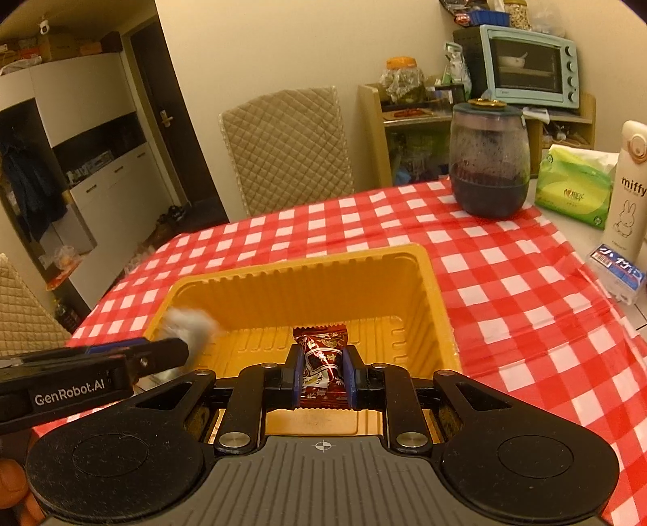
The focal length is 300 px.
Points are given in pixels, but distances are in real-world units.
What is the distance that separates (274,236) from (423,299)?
12.38 inches

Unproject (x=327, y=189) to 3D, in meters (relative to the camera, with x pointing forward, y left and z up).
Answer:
(1.090, -0.017, 0.333)

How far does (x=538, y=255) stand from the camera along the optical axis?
0.308 meters

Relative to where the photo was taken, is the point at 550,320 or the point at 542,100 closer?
the point at 550,320

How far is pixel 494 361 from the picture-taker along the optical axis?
226mm

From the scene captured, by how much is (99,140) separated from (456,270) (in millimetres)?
2946

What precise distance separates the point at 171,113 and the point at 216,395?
3290 mm

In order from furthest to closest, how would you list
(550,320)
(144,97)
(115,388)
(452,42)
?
(144,97) > (452,42) > (550,320) > (115,388)

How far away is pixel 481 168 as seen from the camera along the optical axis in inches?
13.63

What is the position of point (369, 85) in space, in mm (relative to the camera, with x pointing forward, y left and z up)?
(999, -183, 762)

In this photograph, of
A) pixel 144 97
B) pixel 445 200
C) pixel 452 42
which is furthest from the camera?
pixel 144 97

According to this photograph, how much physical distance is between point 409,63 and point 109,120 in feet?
8.261

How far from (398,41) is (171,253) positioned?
45.26 inches

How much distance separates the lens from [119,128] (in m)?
2.131

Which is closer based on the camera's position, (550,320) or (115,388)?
(115,388)

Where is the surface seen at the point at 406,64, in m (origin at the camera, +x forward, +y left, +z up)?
(0.859, -0.301, 0.776)

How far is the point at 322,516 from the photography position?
3.7 centimetres

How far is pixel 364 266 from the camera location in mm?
278

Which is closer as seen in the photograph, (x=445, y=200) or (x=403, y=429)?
(x=403, y=429)

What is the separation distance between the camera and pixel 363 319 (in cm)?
30.2

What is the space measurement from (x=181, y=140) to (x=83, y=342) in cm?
291.9

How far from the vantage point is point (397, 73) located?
0.874 metres

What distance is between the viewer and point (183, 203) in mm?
2968
